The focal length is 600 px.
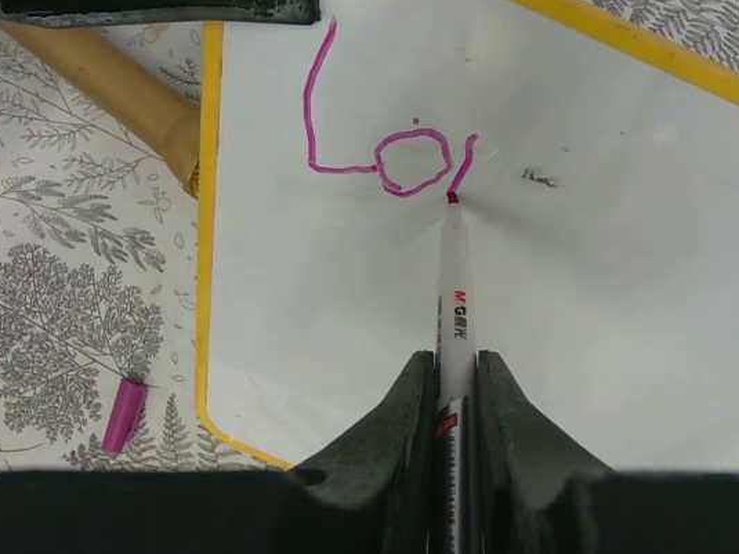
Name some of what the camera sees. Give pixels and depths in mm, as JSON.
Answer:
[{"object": "pen", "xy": [455, 278], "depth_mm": 157}]

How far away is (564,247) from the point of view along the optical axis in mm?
184

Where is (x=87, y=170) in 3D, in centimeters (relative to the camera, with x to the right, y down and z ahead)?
(-16.6, -6.3, 38.6)

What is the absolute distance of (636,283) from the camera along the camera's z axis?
182mm

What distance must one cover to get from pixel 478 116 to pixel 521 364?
10.2 centimetres

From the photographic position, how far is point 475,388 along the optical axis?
0.122 meters

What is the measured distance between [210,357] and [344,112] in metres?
0.155

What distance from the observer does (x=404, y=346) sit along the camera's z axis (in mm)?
242

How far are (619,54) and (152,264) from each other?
0.307m

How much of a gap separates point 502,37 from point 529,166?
38 mm

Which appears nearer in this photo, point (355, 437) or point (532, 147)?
point (355, 437)

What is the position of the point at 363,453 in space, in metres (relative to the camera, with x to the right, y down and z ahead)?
(-0.001, 0.025, 0.084)

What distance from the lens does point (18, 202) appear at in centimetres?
38.8

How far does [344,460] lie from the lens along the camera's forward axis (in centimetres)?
8.2

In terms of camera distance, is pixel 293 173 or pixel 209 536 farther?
pixel 293 173

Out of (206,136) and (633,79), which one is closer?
(633,79)

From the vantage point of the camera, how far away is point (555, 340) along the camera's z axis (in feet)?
0.692

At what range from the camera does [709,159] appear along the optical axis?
0.147 metres
